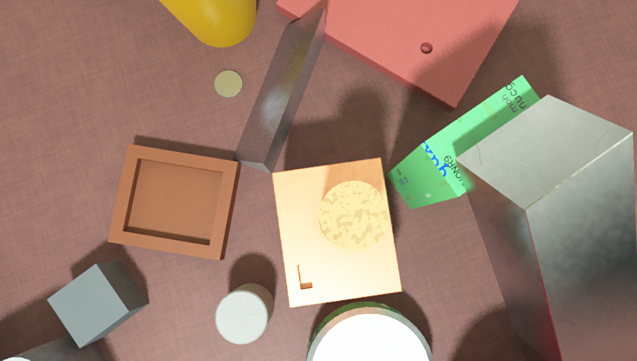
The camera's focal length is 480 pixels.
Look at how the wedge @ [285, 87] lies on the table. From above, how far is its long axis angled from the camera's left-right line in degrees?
About 69°.
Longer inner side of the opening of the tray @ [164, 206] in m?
About 0.06 metres.
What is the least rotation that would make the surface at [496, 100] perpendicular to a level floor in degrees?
About 90°.
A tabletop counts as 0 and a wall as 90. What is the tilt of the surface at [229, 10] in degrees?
About 84°.
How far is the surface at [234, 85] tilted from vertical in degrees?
About 90°.
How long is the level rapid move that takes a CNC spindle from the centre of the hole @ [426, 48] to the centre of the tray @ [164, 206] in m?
About 0.21 metres.
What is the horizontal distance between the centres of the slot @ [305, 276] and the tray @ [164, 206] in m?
About 0.11 metres.
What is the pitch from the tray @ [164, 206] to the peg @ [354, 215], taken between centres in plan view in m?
About 0.12 metres.
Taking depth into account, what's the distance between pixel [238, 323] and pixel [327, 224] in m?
About 0.12 metres.
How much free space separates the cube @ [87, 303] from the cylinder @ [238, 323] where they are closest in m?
About 0.06 metres.
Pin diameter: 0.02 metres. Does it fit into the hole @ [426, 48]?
No.
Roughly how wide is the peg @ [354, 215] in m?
About 0.03 metres.
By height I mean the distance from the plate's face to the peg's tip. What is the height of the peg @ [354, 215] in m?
About 0.06 metres.
